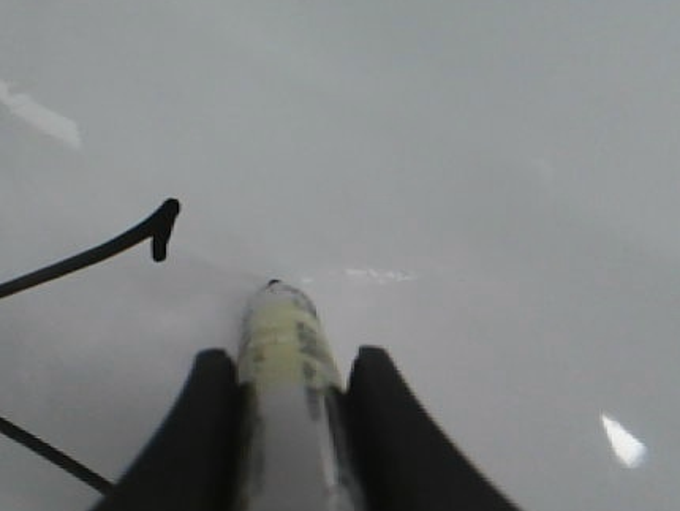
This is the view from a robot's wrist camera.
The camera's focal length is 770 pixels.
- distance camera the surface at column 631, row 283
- 0.172m.
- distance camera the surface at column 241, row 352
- 0.126m.
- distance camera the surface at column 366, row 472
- 0.090m.
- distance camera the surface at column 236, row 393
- 0.102m.
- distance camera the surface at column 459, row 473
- 0.085m.
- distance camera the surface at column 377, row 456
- 0.088m.
